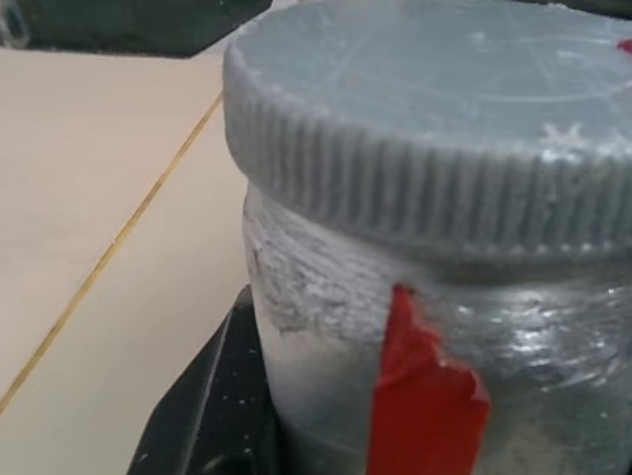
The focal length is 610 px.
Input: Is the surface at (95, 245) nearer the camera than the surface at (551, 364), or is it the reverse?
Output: The surface at (551, 364)
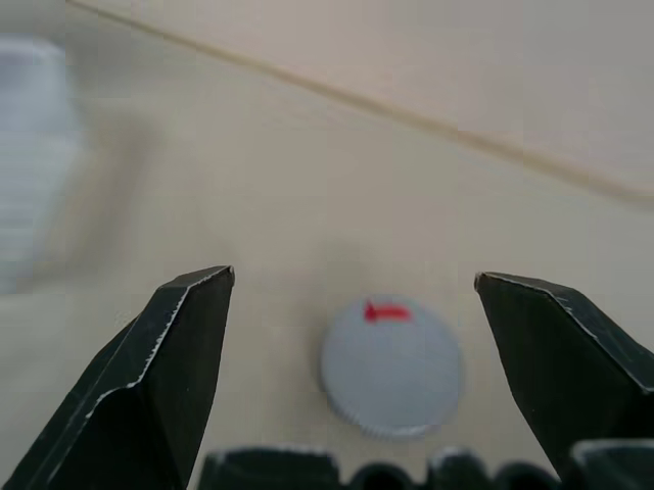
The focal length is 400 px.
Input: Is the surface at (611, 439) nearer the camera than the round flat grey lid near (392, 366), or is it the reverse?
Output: The surface at (611, 439)
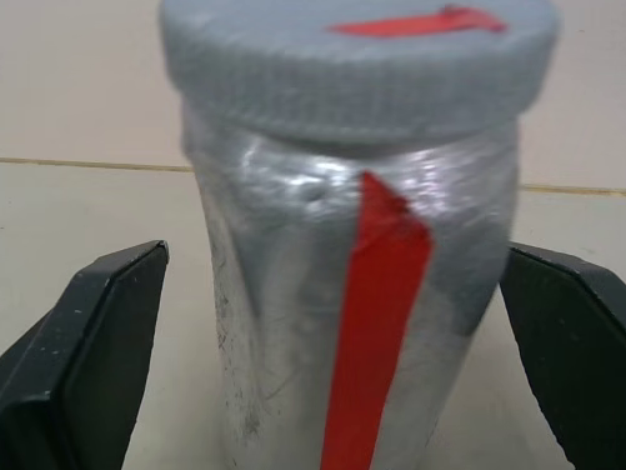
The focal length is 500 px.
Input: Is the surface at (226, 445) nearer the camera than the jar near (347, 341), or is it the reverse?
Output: The jar near (347, 341)
